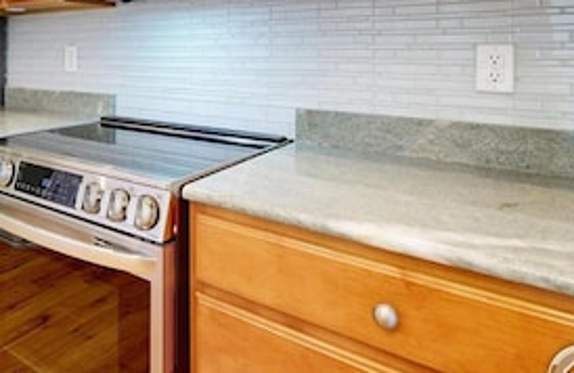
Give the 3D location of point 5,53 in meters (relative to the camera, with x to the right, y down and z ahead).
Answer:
(-1.37, -0.64, 2.08)

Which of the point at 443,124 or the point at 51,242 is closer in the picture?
the point at 51,242

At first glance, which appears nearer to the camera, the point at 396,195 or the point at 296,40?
the point at 396,195

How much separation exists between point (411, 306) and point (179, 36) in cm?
122

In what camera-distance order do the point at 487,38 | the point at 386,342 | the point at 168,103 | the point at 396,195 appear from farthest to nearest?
the point at 168,103
the point at 487,38
the point at 396,195
the point at 386,342

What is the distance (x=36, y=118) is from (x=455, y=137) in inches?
58.7

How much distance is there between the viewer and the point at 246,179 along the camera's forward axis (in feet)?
3.70

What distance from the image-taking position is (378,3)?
1.47 m

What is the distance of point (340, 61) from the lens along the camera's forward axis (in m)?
1.53

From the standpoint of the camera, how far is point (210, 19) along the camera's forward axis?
165 cm

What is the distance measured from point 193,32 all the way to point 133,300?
3.29 feet

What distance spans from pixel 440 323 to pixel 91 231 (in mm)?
698

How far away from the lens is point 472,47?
4.62 feet

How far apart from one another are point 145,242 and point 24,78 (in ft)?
4.97

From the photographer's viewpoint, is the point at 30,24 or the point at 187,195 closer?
the point at 187,195

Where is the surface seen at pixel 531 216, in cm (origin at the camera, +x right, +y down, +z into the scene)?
(39, 4, 105)

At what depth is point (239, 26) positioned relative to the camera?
5.32 ft

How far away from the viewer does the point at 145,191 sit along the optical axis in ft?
3.42

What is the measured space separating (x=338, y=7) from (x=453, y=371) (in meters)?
1.01

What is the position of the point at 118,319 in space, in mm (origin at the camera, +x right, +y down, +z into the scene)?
(-387, 301, 1107)

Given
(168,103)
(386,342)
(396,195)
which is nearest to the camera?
(386,342)

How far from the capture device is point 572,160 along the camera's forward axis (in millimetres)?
1370

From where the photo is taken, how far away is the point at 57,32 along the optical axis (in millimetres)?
1937
